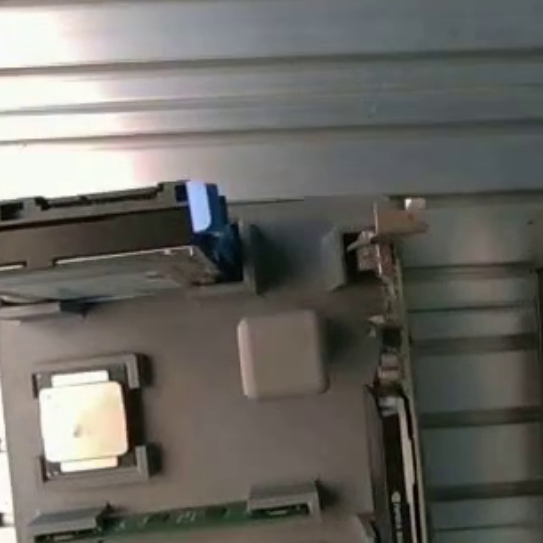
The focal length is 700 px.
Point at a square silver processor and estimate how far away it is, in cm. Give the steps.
Position in the image: (84, 433)
Endpoints: (78, 372), (88, 471)
Apparent span = sqrt((88 - 78)^2 + (471 - 372)^2) = 100 px
Actual span ≈ 5.0 cm
Distance from the camera = focal length * actual span / apparent span = 700 * 5.0 / 100 = 35.0 cm
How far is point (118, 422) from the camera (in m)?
0.353
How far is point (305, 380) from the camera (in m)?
0.234
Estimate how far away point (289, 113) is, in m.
0.385
